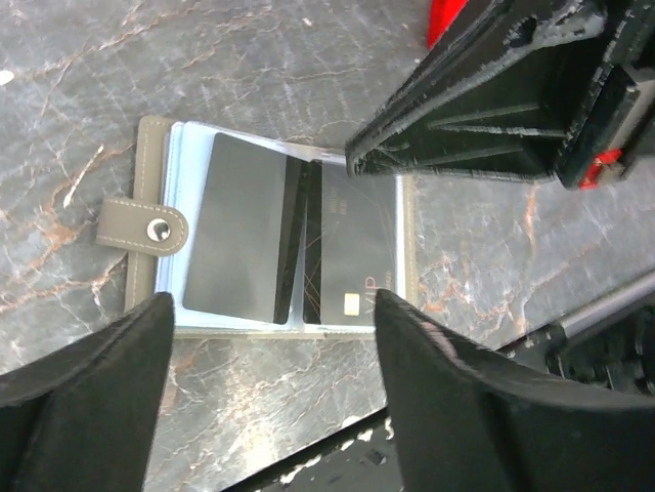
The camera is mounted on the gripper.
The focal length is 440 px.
- Is the plain dark card @ 245,233 positioned to the left or right of the gripper in this frame?
- left
- How far forward along the gripper's axis does the plain dark card @ 245,233 sit relative to the gripper's fingertips?
- about 6.1 cm
